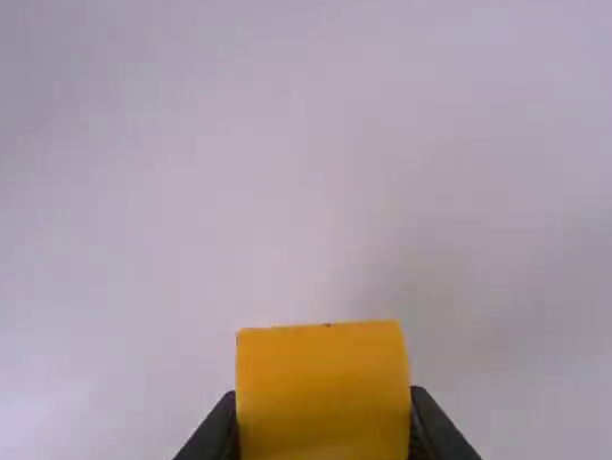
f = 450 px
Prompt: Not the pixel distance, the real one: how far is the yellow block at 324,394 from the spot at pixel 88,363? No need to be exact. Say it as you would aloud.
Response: Seven inches

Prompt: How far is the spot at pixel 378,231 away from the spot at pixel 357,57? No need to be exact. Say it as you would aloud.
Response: Three inches

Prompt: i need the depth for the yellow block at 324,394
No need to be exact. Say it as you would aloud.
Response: Three inches

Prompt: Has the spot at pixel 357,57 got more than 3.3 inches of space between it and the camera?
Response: Yes

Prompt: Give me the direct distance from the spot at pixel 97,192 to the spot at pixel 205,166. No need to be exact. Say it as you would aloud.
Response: Two inches

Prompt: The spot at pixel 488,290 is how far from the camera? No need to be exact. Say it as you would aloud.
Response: Seven inches

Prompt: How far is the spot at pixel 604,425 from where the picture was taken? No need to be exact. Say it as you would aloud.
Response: Seven inches

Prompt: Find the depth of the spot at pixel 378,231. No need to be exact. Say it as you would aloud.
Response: Eight inches

